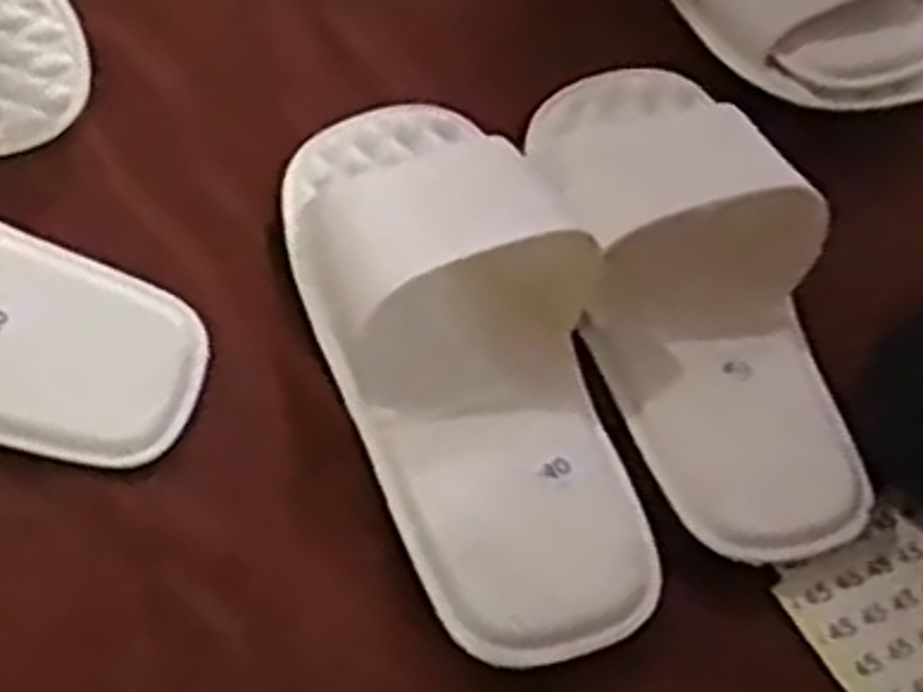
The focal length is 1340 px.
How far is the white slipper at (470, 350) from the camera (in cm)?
49.5
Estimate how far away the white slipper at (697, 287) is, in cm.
50.9
